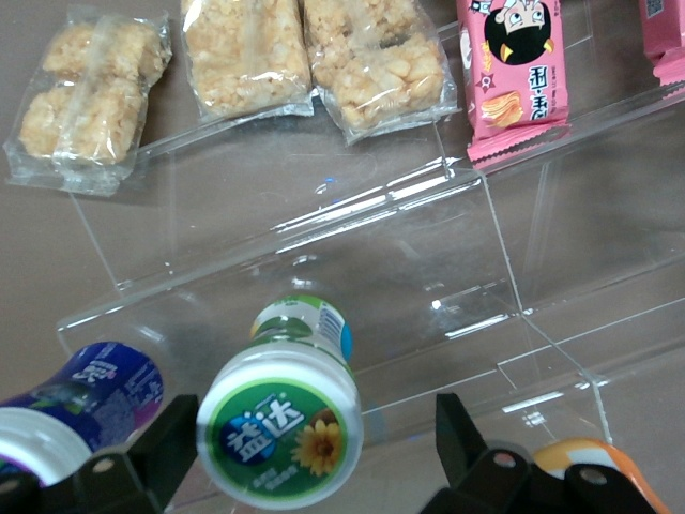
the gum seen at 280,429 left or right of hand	Left.
